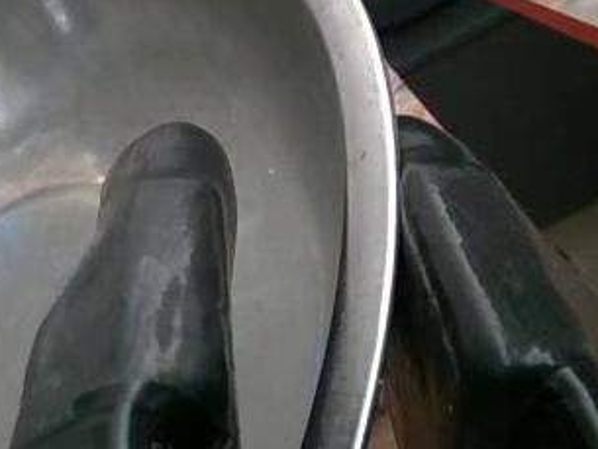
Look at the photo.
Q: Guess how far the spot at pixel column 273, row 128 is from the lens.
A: 13.1 cm
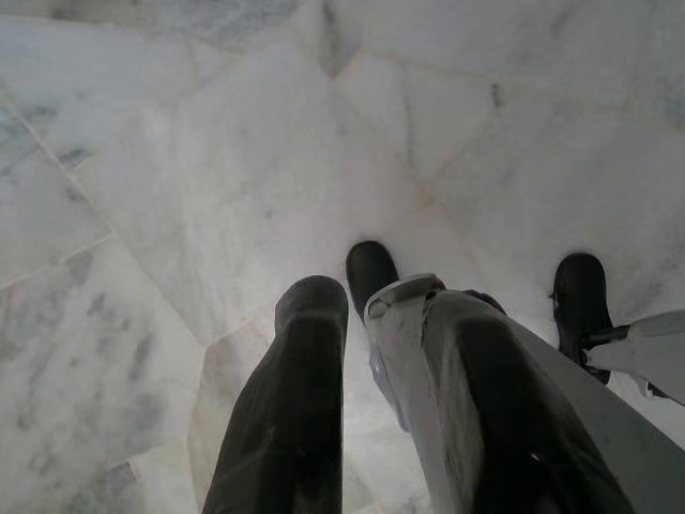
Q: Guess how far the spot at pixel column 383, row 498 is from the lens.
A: 66.6 cm
